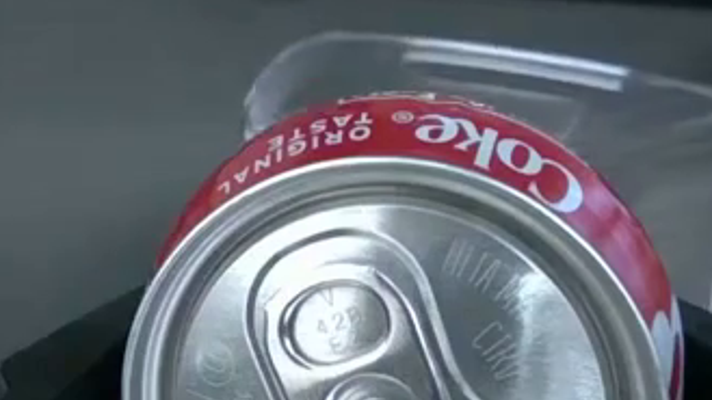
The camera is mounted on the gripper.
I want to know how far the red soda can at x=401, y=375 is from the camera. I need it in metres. 0.073m from the camera.
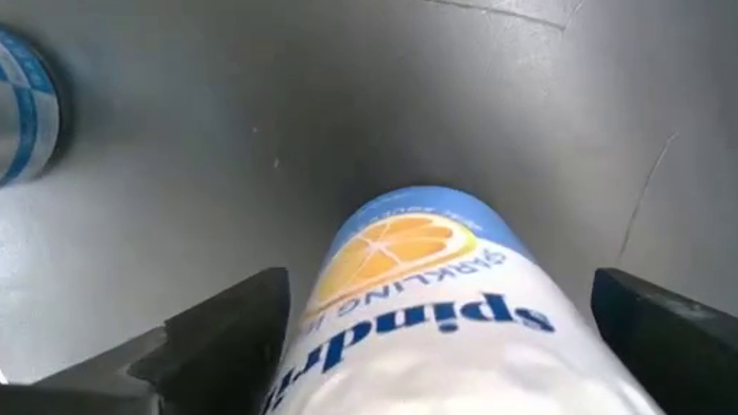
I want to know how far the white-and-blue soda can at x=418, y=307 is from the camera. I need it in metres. 0.072m from the camera.
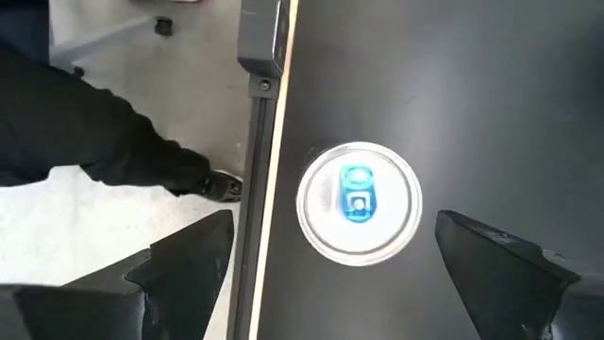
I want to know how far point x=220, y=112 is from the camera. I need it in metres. 1.072m from the camera.
